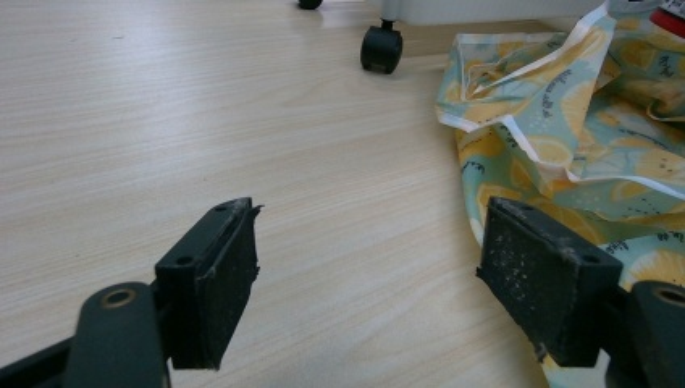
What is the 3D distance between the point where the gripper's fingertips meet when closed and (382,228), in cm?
7.6

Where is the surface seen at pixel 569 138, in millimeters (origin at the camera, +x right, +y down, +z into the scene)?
(117, -29, 180)

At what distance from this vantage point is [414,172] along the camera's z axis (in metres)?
0.228

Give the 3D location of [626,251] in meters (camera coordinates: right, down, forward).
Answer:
(0.125, 0.025, 0.153)

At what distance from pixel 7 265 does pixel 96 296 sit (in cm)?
12.9

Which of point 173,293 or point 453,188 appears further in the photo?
point 453,188

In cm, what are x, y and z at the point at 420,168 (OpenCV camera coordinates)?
(5.2, -1.7, 23.2)

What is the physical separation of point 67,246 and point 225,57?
0.238 m

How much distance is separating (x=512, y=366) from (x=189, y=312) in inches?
5.08

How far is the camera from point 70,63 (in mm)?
295

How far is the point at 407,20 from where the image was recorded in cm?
28.8

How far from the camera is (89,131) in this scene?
225 millimetres

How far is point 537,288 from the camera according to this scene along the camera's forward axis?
77 mm

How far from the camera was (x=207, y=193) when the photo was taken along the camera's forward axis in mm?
194

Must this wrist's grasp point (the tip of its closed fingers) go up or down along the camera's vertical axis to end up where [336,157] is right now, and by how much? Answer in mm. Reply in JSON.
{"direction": "up", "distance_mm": 32}

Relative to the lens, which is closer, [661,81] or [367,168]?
[367,168]

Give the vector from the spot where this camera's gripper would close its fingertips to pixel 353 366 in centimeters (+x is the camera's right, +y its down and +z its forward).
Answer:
(-0.6, 5.7, 1.8)

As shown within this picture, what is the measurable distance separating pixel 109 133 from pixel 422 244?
0.683 ft

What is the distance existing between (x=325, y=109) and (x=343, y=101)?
2.1 centimetres

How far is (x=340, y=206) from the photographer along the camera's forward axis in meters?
0.198

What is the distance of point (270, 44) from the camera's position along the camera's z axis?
37.4 centimetres

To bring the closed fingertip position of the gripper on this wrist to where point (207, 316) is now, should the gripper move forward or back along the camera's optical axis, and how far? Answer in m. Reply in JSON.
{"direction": "back", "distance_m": 0.046}

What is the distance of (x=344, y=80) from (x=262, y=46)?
10.8 cm

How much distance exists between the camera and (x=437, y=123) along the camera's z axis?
0.280 metres

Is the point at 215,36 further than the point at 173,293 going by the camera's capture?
Yes

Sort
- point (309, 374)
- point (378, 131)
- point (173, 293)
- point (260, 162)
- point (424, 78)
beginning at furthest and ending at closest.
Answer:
point (424, 78)
point (378, 131)
point (260, 162)
point (309, 374)
point (173, 293)

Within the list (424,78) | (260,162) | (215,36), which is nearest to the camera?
(260,162)
